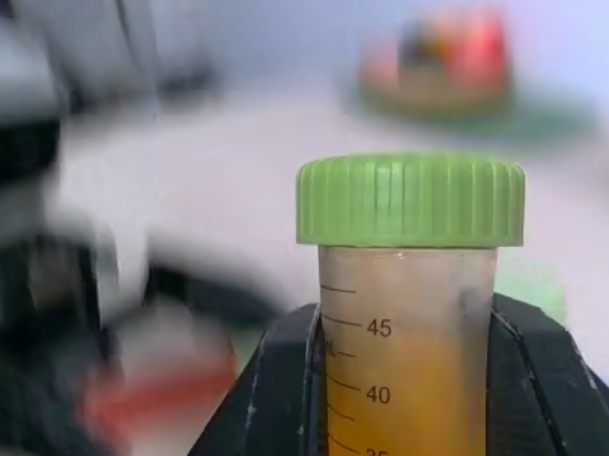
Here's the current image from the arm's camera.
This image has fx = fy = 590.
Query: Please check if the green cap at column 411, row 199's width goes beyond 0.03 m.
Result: Nope.
